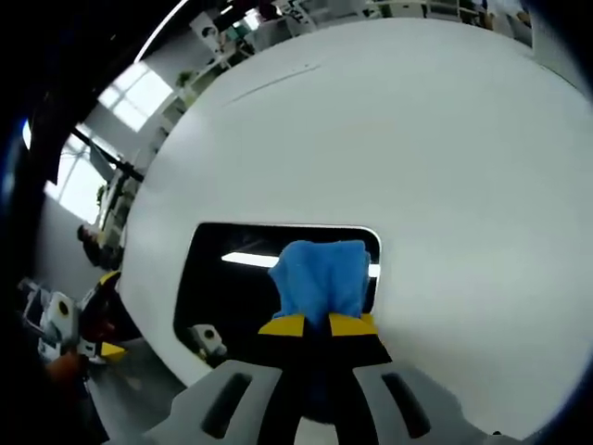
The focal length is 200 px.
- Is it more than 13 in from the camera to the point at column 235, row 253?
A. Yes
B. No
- B
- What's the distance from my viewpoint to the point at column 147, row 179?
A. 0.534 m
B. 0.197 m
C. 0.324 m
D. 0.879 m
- A
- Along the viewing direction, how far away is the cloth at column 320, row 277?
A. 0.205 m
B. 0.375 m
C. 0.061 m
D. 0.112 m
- D
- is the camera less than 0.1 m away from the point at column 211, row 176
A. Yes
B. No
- B
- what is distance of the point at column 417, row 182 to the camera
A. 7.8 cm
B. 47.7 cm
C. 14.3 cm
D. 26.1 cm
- C
